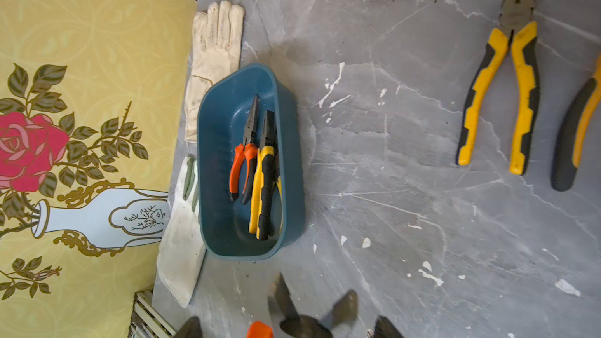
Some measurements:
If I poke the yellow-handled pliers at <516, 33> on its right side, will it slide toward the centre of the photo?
Yes.
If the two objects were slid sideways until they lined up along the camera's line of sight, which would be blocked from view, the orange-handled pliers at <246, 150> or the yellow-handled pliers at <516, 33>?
The orange-handled pliers.
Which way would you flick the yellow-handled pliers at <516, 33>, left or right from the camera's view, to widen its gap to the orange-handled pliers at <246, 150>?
Right.
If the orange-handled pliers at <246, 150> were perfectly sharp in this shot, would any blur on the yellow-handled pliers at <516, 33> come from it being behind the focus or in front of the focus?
In front of the focus.
